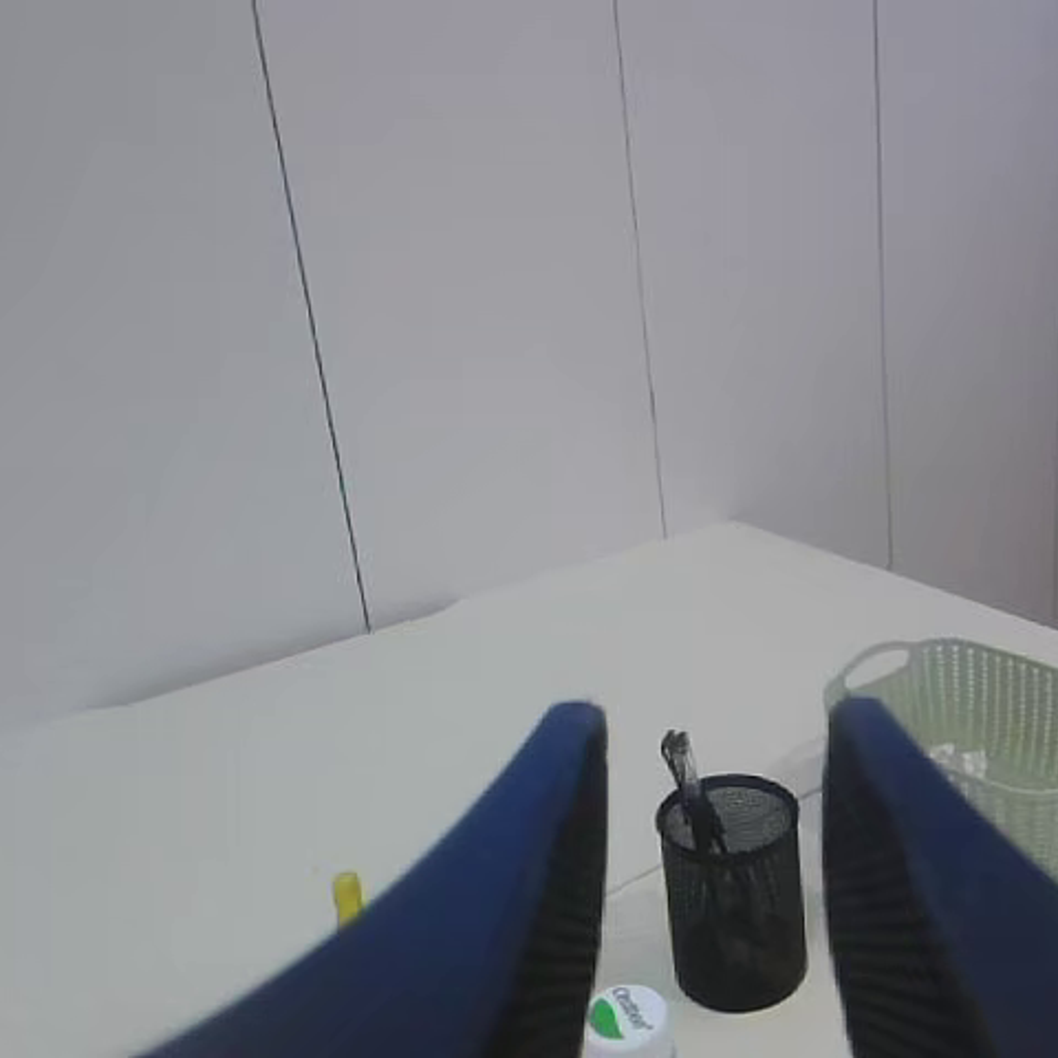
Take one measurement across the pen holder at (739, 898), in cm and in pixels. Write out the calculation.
Real span ≈ 7.5 cm
Edge pixels: (669, 897), (801, 889)
Span in pixels = √((801 − 669)² + (897 − 889)²) = 132 px
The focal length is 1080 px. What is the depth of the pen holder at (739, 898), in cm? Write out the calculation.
Depth = focal length × real span / span in pixels = 1080 × 7.5 / 132 = 61.4 cm
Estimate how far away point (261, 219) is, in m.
1.076
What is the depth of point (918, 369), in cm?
165.6
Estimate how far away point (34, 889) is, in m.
0.795
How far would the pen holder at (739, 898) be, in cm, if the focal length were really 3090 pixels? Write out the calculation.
Depth = focal length × real span / span in pixels = 3090 × 7.5 / 132 = 175.6 cm
